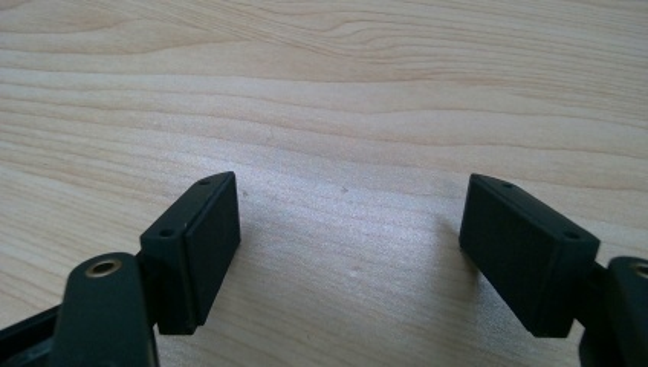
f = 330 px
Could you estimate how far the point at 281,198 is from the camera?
14.7 cm

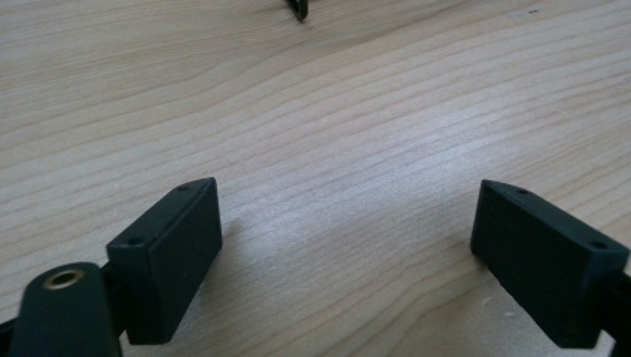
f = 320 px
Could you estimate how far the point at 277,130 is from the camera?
12.2 cm

